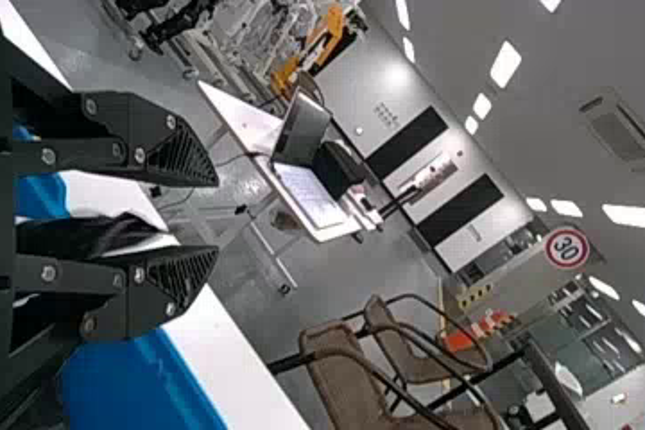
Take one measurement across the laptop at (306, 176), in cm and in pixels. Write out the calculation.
Real size ≈ 36.6 cm
Opposite edges: (294, 96), (314, 224)
Apparent size = √((314 - 294)² + (224 - 96)²) = 130 px
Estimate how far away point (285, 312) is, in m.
2.18
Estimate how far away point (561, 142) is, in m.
4.94
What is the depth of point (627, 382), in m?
8.66
